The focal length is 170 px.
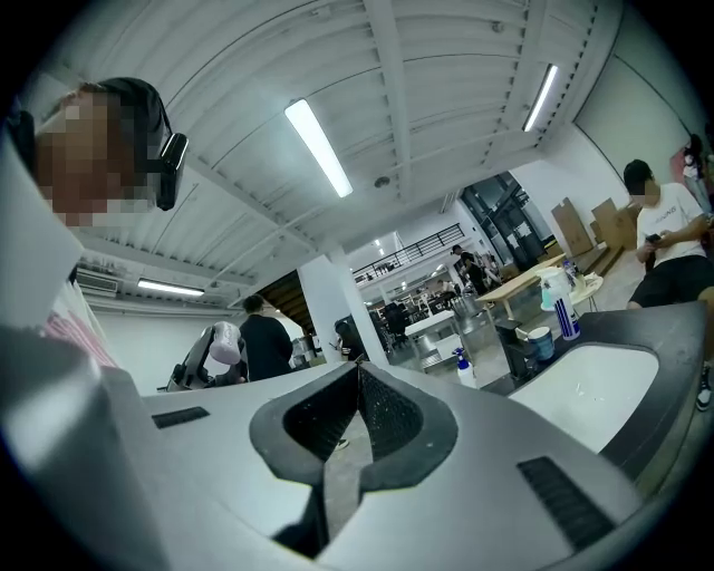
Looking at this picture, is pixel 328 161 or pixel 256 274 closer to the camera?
pixel 328 161

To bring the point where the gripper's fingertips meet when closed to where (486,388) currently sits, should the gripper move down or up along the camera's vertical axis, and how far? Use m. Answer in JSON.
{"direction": "down", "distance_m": 0.289}

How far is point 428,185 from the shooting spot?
268.0cm

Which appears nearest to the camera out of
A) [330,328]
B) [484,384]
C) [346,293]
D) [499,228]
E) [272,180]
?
[484,384]

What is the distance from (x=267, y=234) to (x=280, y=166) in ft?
3.97

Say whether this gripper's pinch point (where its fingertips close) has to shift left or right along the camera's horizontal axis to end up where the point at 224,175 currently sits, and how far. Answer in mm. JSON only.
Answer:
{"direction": "left", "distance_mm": 1381}

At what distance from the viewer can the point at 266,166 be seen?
1.46m

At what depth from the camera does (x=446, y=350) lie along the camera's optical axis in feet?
6.57

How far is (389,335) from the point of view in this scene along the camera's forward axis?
13.332 ft

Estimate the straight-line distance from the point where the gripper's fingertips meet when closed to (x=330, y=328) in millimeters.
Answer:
3171

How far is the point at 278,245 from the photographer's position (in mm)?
2829

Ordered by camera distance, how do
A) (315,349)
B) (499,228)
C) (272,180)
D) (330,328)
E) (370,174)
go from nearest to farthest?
(272,180)
(370,174)
(330,328)
(315,349)
(499,228)

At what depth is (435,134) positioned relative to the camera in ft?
5.61

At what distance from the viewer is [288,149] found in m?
1.39

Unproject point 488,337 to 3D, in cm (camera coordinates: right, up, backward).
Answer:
(201.0, -91.9, -216.7)

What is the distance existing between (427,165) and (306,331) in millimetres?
4586

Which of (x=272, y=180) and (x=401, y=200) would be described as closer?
(x=272, y=180)

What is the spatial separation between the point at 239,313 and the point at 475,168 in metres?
6.34

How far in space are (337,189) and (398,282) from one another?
374.7 cm

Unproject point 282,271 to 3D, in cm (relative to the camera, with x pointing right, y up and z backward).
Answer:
(-152.9, 13.8, -321.2)

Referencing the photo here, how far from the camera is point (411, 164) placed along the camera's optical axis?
214.4 centimetres

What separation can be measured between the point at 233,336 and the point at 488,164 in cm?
418.8

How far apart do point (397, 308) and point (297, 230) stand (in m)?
2.93

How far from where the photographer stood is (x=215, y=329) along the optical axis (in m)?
0.23

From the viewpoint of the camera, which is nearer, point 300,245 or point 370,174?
point 370,174

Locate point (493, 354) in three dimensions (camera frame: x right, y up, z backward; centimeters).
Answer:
(184.6, -103.9, -183.0)

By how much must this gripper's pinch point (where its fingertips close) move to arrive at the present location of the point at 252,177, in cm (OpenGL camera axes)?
(-115.2, 115.2, -139.3)
